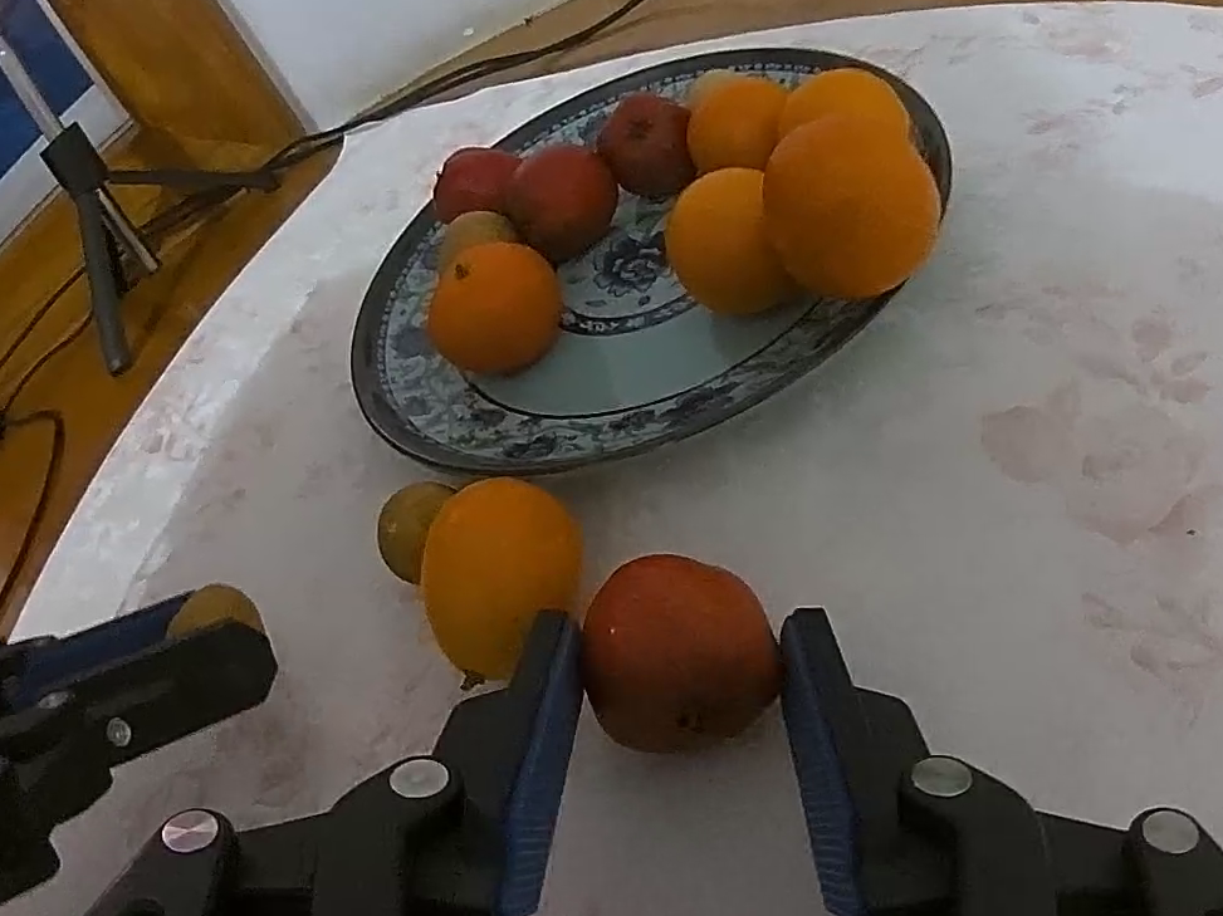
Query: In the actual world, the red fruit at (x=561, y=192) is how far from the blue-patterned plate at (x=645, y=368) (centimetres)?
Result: ~5.9 cm.
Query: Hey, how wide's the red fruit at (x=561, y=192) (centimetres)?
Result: ~3.0 cm.
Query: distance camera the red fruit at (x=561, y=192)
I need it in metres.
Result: ~0.204 m.
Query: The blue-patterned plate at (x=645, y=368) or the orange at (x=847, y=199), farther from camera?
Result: The blue-patterned plate.
